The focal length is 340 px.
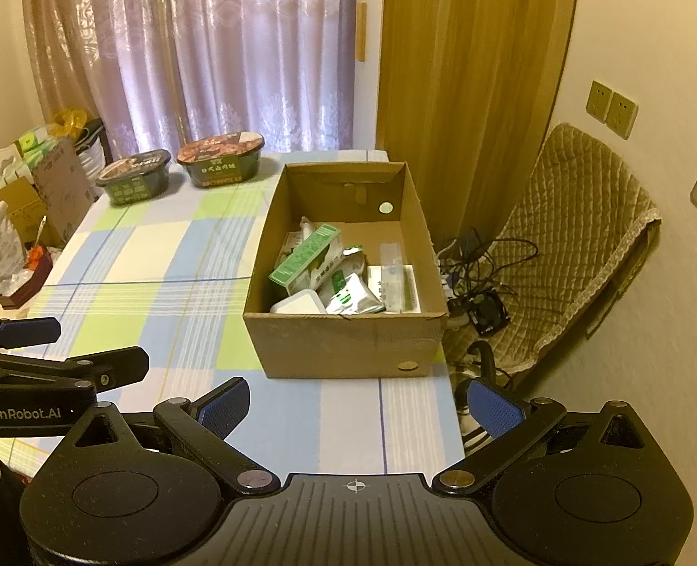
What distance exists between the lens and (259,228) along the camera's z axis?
2.113 ft

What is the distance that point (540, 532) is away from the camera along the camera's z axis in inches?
1.40

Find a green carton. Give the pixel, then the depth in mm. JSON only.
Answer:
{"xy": [306, 253], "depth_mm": 435}

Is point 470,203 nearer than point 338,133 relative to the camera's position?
Yes

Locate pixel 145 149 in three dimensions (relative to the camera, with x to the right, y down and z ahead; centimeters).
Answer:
(-110.1, -73.5, 154.0)

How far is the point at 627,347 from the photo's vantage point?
1.835 feet

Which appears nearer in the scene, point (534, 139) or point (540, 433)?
point (540, 433)

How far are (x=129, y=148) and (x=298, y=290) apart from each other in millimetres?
1780

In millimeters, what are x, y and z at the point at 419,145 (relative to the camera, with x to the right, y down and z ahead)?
(188, -372, 864)

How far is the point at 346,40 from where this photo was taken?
1288mm

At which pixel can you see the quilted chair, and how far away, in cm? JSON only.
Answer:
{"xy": [582, 255], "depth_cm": 62.6}

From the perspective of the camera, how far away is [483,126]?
2.691 feet

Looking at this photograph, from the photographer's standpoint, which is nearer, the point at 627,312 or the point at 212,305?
the point at 212,305

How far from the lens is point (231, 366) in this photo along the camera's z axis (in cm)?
43.8

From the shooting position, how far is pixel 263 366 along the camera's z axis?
406 mm

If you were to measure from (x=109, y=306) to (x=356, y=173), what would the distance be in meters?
0.497

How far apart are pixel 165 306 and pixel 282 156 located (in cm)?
51.9

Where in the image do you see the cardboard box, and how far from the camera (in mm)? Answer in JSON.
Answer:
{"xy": [347, 345], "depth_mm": 369}

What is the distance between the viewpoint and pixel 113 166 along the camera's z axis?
0.695 m

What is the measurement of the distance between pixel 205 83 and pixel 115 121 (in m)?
0.569

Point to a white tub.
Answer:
(298, 306)
